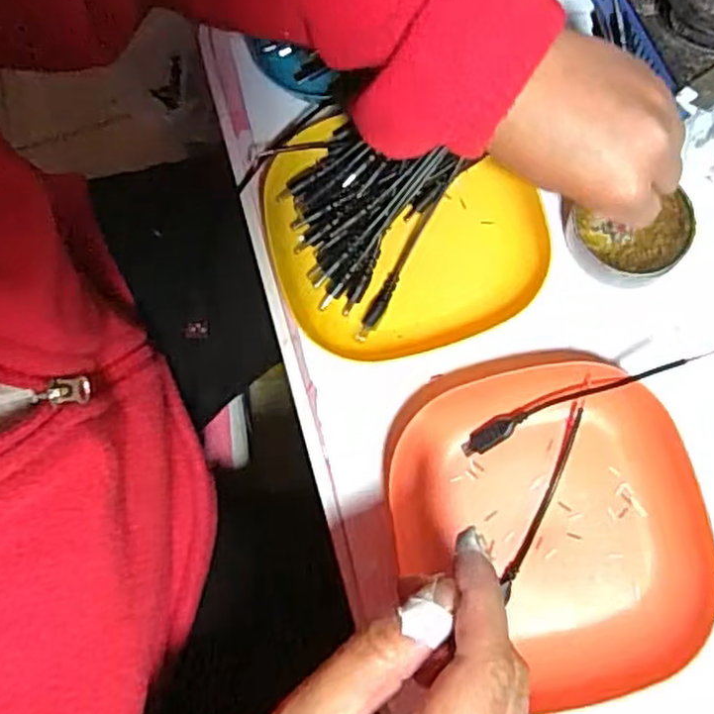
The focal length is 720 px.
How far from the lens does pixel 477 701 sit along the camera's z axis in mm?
224

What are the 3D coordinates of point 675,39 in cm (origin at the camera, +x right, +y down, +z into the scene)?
(17.5, -17.4, 34.8)

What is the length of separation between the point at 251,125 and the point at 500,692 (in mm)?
322

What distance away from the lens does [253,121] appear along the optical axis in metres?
0.420

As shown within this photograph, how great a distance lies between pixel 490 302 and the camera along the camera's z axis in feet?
1.249

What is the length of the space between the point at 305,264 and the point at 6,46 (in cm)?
17.1

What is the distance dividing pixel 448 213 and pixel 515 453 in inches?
5.26

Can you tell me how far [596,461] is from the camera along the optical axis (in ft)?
1.179

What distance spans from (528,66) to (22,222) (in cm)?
19.8

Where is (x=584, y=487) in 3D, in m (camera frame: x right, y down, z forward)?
(0.115, 0.061, 0.359)

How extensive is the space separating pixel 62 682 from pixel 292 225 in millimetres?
224

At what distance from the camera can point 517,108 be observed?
27.1 cm

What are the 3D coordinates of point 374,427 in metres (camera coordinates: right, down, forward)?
(0.012, 0.032, 0.380)

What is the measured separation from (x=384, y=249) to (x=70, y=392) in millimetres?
171

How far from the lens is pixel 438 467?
1.191 feet

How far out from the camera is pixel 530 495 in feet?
1.189

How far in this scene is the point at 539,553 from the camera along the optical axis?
1.175 feet

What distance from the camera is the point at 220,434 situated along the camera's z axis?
1.990 ft
